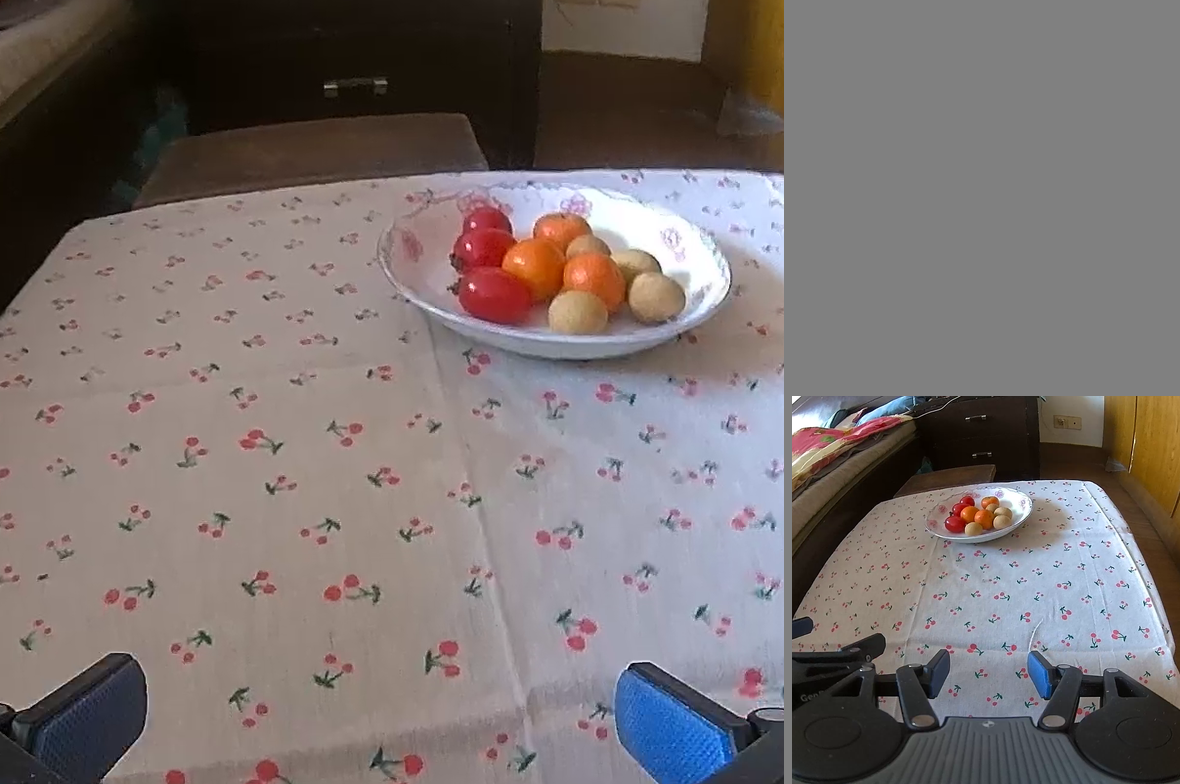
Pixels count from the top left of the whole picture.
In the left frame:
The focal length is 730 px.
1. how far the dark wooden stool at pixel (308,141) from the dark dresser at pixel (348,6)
About 18.9 in.
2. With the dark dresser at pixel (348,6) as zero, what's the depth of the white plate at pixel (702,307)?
About -24.2 in.
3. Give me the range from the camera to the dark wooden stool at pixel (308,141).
About 24.1 in.
